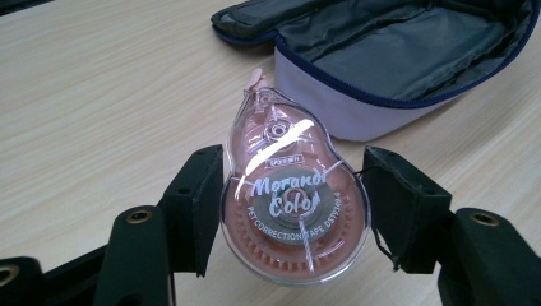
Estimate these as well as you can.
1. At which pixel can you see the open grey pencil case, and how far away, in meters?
(408, 58), 0.246 meters
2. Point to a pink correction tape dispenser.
(294, 204)
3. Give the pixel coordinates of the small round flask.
I can't answer that: there isn't a small round flask in the photo.
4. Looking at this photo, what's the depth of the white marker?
I can't see the white marker here.
